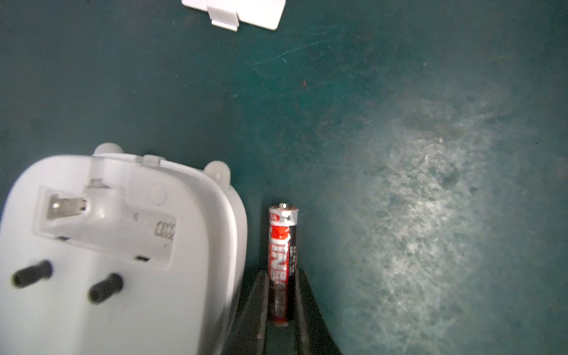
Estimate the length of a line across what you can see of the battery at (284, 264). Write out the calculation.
Physical span ≈ 1.2 cm
Edges: (268, 264), (296, 265)
Apparent span = √((296 - 268)² + (265 - 264)²) = 28 px
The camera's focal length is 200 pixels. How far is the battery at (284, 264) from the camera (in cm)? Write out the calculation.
Depth = focal length · physical span / apparent span = 200 · 1.2 / 28 = 8.6 cm
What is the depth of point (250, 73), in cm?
10.2
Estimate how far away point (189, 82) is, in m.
0.107
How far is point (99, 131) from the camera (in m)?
0.112
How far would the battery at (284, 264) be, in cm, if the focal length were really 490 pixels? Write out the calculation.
Depth = focal length · physical span / apparent span = 490 · 1.2 / 28 = 21.0 cm
